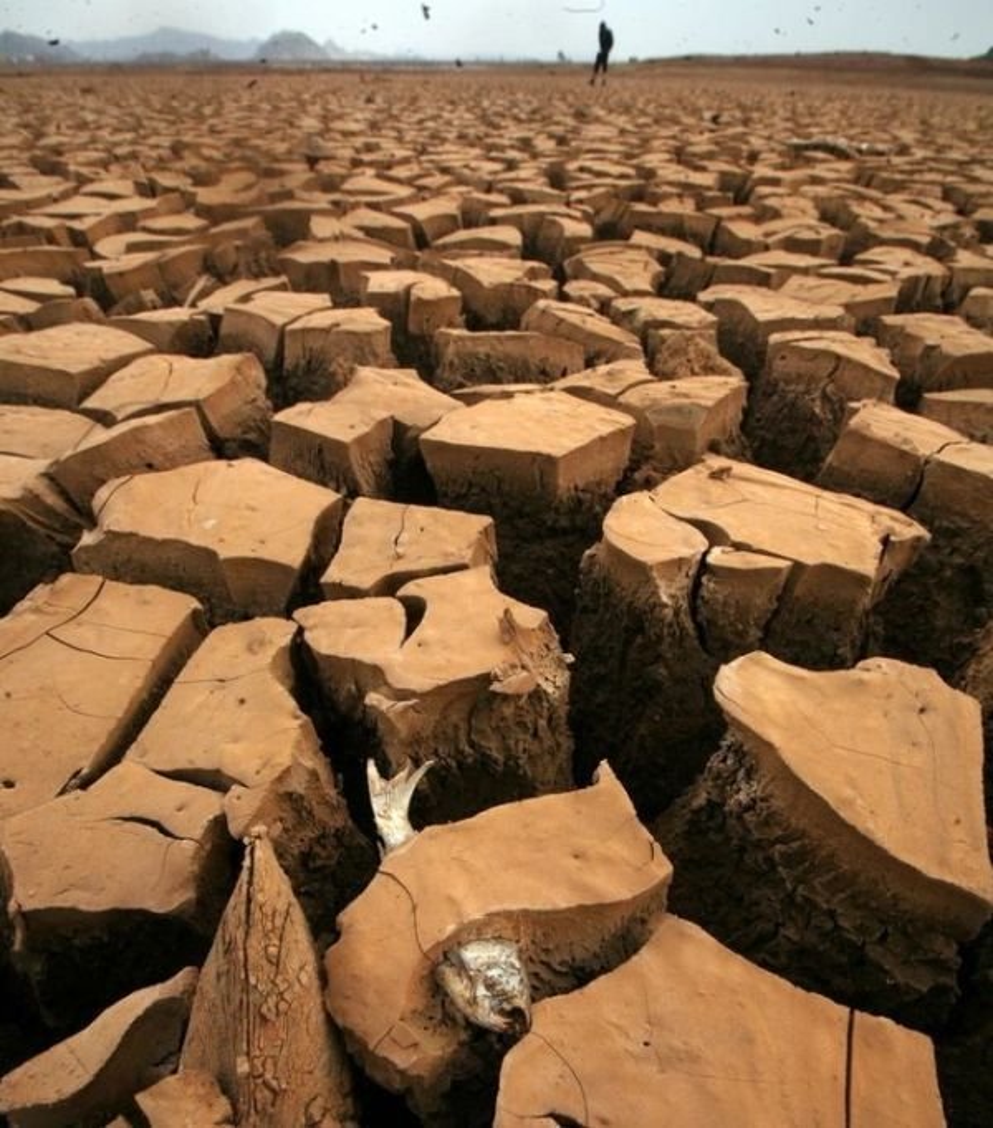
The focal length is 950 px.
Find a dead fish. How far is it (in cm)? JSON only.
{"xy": [472, 961], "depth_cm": 70.5}
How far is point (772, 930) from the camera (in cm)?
86.0
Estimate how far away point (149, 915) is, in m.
0.765
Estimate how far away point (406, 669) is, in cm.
92.5
